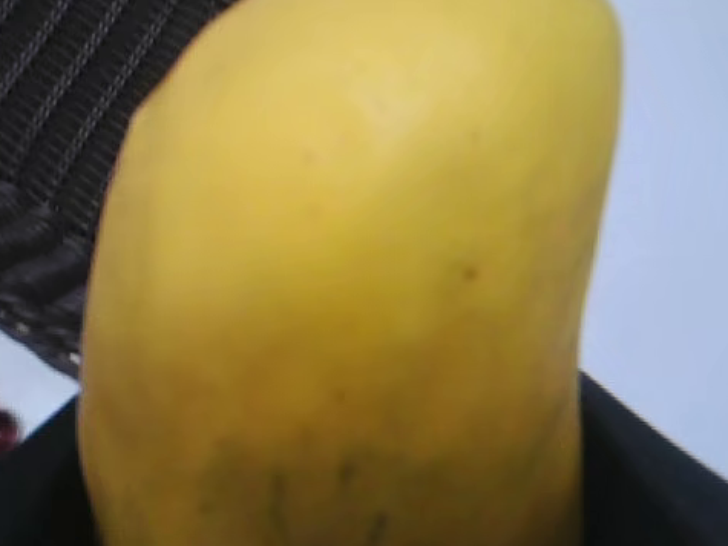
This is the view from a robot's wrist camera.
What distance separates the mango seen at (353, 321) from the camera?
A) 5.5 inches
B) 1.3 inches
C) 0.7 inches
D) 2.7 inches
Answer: D) 2.7 inches
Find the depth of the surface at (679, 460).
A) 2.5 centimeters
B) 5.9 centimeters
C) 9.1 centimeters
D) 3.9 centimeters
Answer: C) 9.1 centimeters
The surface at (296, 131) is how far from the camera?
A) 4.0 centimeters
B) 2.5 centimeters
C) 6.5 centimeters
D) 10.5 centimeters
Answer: C) 6.5 centimeters
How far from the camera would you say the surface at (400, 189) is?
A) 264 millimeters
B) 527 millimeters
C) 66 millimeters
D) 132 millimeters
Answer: C) 66 millimeters
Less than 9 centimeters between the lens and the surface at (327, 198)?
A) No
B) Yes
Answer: B) Yes
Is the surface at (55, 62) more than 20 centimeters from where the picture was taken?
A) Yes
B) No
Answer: A) Yes
